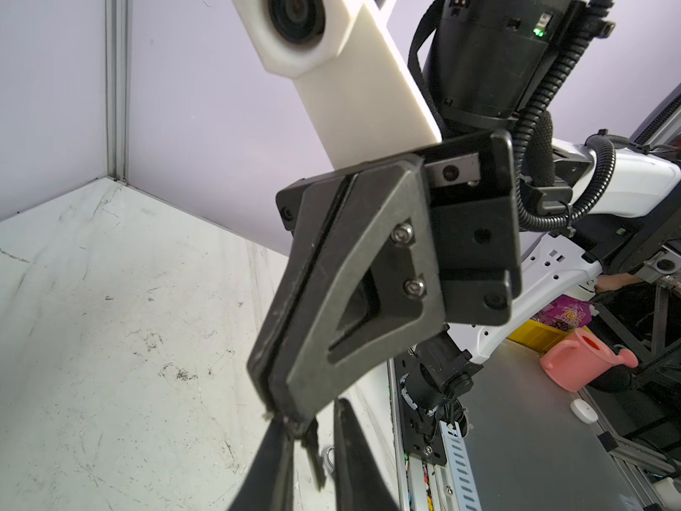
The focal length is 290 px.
Operator: depth of the surface at (386, 86)
(Unit: inches)
Robot: About 4.1 in
Operator: Work out how far the surface at (85, 83) is from the camera's viewpoint. (Unit: inches)
Robot: About 20.2 in
Operator: What's the depth of the surface at (161, 372) in this frame (inches)?
Robot: About 14.7 in
Operator: Is the surface at (373, 343) nearer to the point the photo was taken from than the surface at (467, 43)?
Robot: Yes
Operator: If I'm looking through this camera, how far away is the surface at (308, 346) (inches)?
Robot: About 3.0 in
Operator: The surface at (373, 343) to the surface at (386, 86), how far (inches)?
Robot: About 3.3 in
